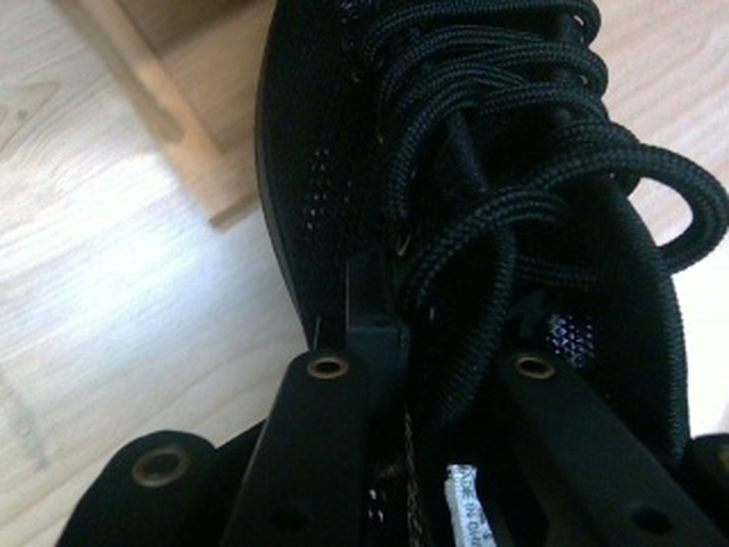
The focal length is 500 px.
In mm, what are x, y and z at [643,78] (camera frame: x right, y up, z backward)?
(125, 88, -223)

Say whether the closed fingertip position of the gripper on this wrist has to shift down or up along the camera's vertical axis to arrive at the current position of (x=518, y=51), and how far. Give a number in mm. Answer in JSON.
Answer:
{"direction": "up", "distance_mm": 53}

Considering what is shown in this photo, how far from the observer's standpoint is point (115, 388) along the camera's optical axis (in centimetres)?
19.6

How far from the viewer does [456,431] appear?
0.081 m

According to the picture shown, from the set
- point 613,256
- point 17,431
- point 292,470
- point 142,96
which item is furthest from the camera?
point 142,96

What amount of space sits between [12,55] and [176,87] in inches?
3.18

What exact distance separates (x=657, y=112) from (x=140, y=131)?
0.228m

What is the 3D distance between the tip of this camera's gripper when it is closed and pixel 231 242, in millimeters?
115

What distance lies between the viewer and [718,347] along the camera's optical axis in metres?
0.203

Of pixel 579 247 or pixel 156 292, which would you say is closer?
pixel 579 247

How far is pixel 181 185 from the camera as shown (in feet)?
0.686

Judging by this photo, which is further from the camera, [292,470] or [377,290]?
[377,290]

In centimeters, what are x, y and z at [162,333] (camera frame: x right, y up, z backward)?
(-8.2, -2.5, -20.0)

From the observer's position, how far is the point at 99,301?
0.661ft

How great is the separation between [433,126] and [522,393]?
6.0 cm

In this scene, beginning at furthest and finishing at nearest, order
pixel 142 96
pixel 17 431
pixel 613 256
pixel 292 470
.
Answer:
1. pixel 142 96
2. pixel 17 431
3. pixel 613 256
4. pixel 292 470

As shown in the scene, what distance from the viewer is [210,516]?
57mm

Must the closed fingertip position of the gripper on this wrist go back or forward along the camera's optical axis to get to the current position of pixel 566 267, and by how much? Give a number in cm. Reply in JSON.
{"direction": "back", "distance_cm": 1.9}

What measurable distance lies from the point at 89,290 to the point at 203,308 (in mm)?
49

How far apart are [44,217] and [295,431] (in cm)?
19.9

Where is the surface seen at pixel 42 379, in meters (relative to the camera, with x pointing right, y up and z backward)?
(-0.130, -0.043, -0.196)

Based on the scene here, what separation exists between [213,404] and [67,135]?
13.4 cm

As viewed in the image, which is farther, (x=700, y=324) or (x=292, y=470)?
(x=700, y=324)

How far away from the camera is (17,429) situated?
192mm

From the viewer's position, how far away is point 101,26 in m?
0.218

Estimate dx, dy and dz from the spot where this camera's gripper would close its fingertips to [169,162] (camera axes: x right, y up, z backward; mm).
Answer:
(-91, 49, -97)

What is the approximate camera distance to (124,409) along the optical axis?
19.4 cm
